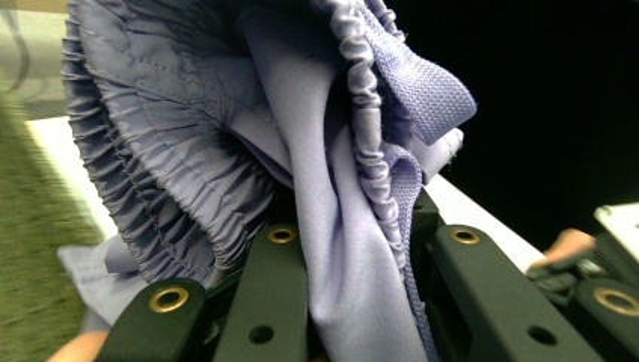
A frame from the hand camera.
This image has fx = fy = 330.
- farther of the spot at pixel 187,55 and the spot at pixel 389,273: spot at pixel 187,55
- the spot at pixel 302,278 camera distance (metres): 0.062
- depth at the spot at pixel 457,257 (metres): 0.066
